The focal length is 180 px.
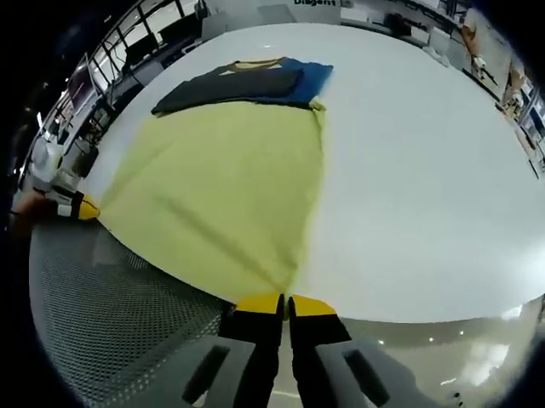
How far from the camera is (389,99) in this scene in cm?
20.6

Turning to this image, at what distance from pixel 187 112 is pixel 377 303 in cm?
36.7

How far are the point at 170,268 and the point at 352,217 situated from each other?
0.176 m

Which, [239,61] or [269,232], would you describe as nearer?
[269,232]

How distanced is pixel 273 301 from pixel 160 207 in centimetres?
16.6

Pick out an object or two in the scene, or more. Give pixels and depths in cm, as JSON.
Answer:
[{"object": "yellow garment", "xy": [230, 178], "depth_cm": 17.5}]

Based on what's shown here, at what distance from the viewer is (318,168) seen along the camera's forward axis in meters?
0.169

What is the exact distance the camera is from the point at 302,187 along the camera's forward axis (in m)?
0.164

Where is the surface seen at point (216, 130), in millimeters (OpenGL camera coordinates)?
(-86, 108, -209)

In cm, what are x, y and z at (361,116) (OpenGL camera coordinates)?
(10.4, 12.6, -19.4)

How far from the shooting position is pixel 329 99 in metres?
0.212

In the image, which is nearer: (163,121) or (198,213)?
(198,213)

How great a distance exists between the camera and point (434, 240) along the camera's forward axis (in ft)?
0.418

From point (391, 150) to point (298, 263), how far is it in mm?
162

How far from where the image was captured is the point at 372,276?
128 mm

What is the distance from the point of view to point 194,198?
0.553ft

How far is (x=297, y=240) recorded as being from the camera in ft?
0.473

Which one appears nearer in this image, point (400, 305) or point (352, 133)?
point (400, 305)
